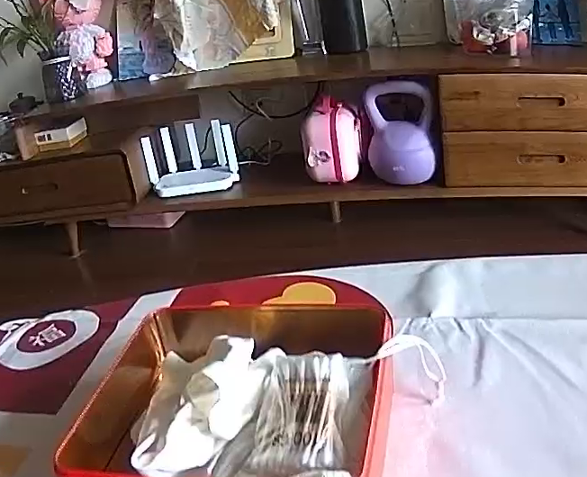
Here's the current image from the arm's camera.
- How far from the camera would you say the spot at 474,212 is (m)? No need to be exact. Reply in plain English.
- Relative to the camera, the spot at 474,212 sits at a depth of 1.9 m.
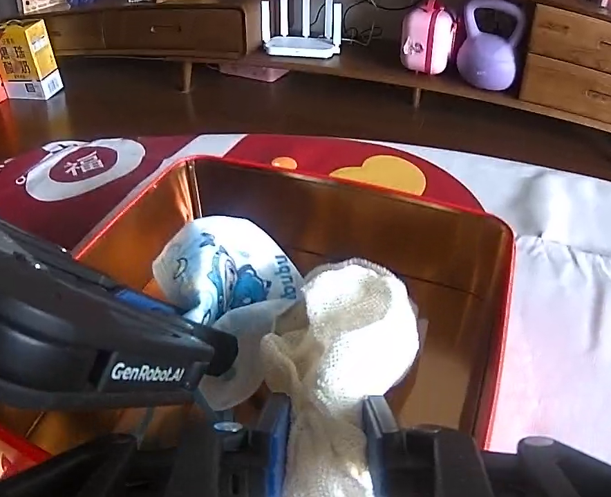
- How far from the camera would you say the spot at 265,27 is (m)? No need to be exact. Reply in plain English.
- Relative to the camera, the spot at 265,27 sits at a depth of 1.6 m.
